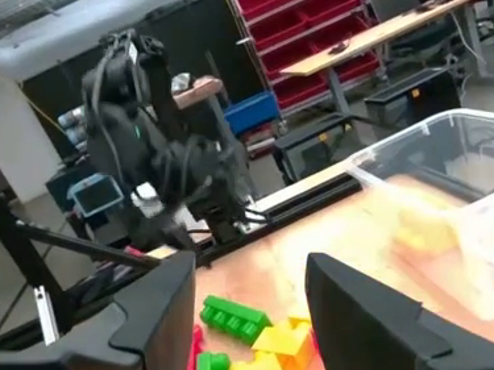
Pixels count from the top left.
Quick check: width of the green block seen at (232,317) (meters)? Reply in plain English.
Roughly 0.044 m.
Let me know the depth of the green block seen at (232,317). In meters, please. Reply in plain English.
About 0.609 m from the camera.
